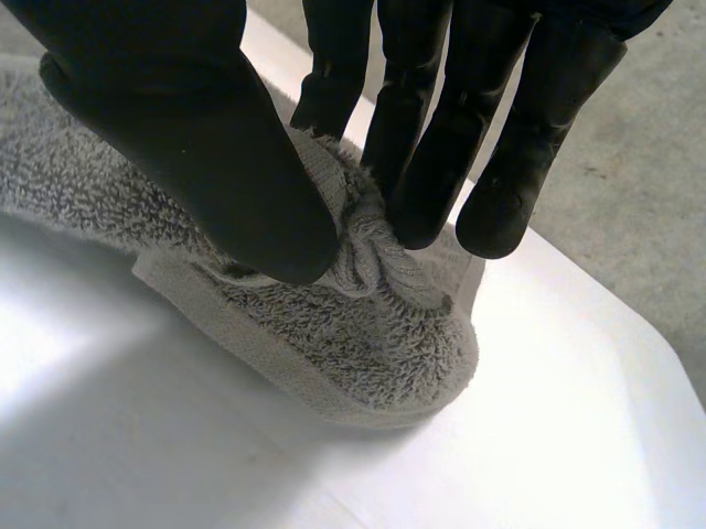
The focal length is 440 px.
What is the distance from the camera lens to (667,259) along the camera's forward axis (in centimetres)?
57.2

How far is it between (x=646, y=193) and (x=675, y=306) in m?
0.166

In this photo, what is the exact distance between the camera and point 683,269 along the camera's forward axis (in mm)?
569

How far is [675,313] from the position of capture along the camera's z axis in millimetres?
592

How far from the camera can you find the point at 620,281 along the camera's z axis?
0.604 m

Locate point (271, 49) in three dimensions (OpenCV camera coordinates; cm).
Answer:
(-10.4, -28.5, 58.1)

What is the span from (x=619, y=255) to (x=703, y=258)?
0.308 ft

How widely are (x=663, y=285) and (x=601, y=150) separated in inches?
8.10

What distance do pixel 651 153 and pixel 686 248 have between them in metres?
0.135

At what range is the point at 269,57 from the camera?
0.551 meters

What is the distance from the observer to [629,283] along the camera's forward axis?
601 millimetres

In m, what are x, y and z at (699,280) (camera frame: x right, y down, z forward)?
(0.462, 0.026, 0.566)

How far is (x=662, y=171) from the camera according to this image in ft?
1.769

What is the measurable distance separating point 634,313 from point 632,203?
155 mm

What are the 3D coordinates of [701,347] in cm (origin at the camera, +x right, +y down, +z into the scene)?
(48.6, 12.0, 59.5)

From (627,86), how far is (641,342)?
31.4 cm

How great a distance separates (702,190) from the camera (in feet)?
1.741

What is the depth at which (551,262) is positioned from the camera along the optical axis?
566mm
